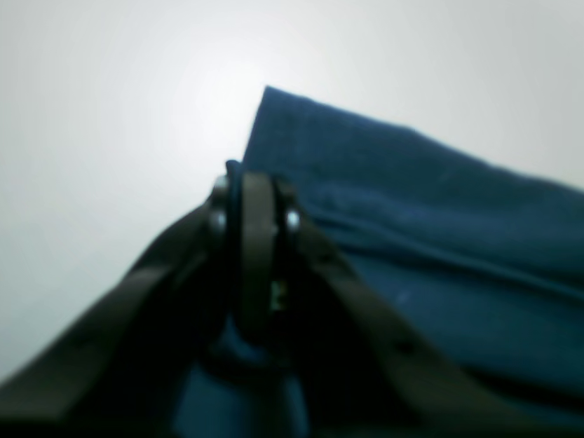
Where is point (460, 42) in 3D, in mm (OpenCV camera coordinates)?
(71, -76, 175)

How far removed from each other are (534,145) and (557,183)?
18 millimetres

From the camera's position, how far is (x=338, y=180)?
152 mm

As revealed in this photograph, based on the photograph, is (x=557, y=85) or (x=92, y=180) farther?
(x=557, y=85)

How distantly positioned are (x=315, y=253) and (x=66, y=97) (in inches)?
4.41

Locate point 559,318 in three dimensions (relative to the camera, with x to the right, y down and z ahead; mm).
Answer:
(104, 39, 163)

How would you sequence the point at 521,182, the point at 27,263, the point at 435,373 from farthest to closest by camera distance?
1. the point at 521,182
2. the point at 27,263
3. the point at 435,373

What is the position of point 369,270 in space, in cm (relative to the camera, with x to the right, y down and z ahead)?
(2.9, 2.0, 15.1)

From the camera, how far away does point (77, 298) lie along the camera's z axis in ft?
0.395

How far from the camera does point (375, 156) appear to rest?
155 millimetres

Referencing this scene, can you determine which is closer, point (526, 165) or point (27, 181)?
point (27, 181)

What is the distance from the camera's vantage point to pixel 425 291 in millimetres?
155

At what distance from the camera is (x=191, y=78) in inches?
5.70

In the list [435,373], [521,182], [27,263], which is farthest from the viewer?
[521,182]

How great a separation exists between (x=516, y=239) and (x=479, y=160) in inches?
1.36

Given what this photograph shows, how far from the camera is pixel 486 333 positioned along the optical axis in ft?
0.512

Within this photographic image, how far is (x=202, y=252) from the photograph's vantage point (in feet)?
0.300

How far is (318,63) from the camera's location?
158 millimetres

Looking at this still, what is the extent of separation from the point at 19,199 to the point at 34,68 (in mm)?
51

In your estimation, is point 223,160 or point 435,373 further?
point 223,160

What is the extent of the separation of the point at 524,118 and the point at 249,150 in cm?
11.8

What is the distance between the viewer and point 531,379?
156 millimetres
